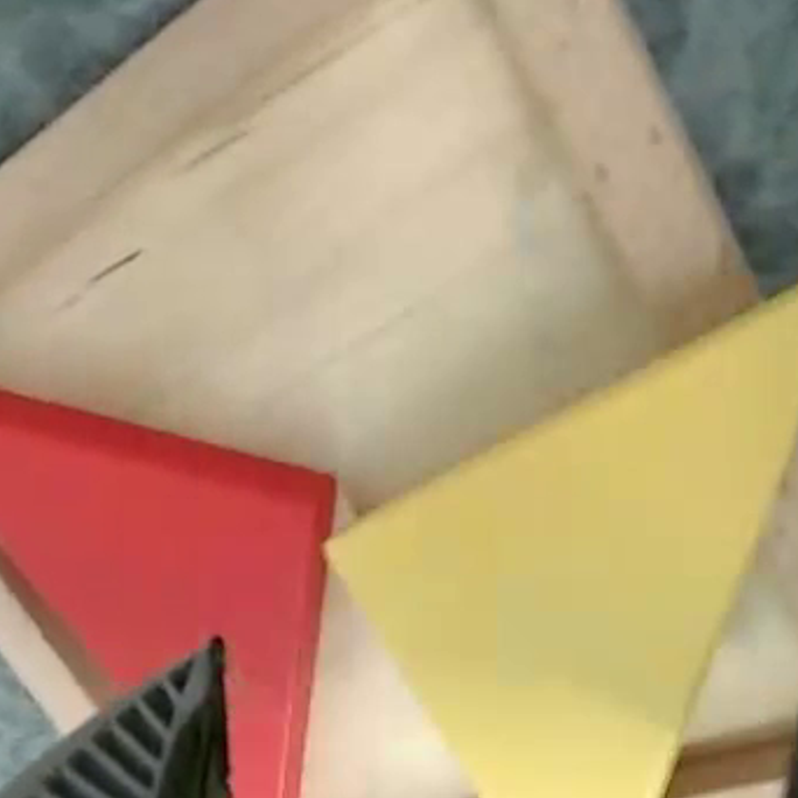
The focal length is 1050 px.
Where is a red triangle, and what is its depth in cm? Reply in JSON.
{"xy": [117, 526], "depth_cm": 14.9}
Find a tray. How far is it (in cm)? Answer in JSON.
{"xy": [304, 187], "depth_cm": 12.5}
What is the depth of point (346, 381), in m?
0.135
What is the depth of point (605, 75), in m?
0.103
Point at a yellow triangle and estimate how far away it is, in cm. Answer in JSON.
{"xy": [593, 563], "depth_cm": 11.6}
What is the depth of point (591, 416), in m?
0.109
